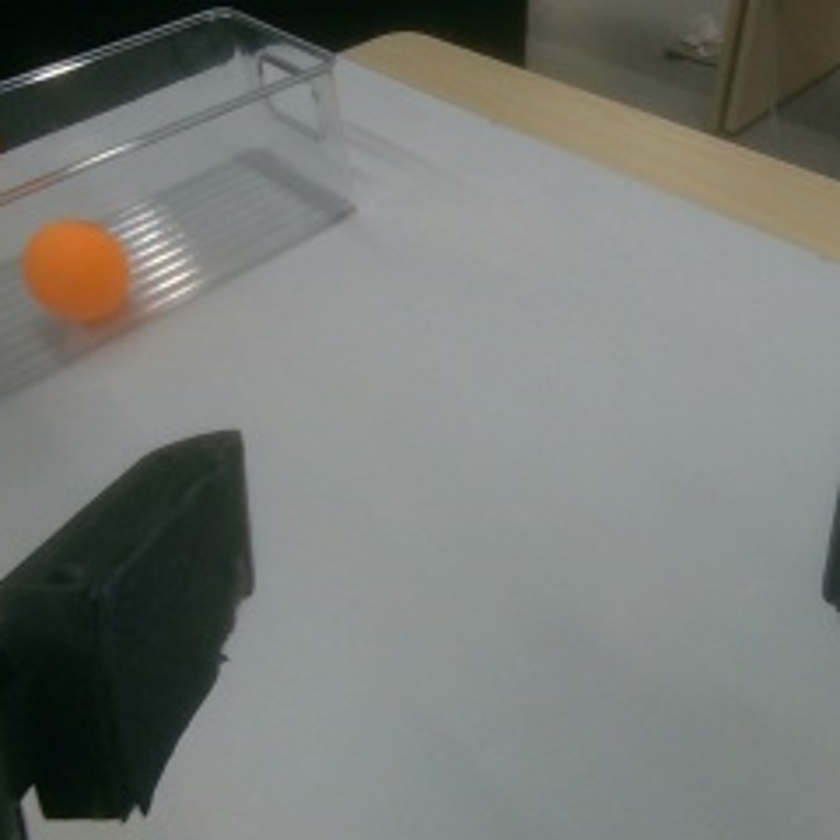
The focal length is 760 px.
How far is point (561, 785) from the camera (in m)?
0.19
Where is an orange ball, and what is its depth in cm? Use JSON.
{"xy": [75, 267], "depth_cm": 29.7}
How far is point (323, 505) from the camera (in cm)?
25.5
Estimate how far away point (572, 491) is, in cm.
25.3
